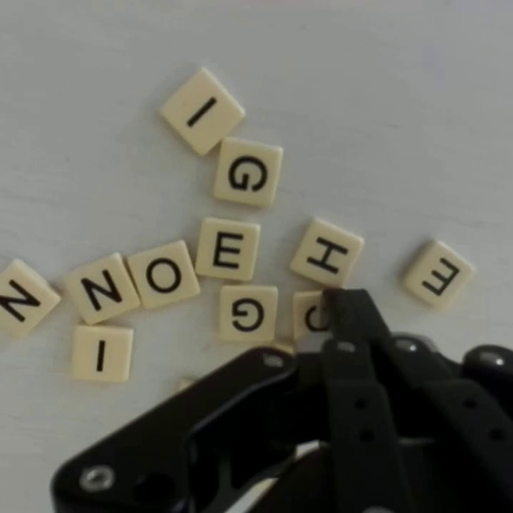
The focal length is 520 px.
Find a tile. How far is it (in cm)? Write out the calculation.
Position in the image: (202, 111)
Edge pixels: (179, 87), (225, 136)
Apparent size = √((225 - 179)² + (136 - 87)²) = 67 px
True size ≈ 1.9 cm
Depth = focal length · true size / apparent size = 520 · 1.9 / 67 = 14.7 cm
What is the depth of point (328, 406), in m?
0.098
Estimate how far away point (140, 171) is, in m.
0.158
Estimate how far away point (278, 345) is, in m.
0.176
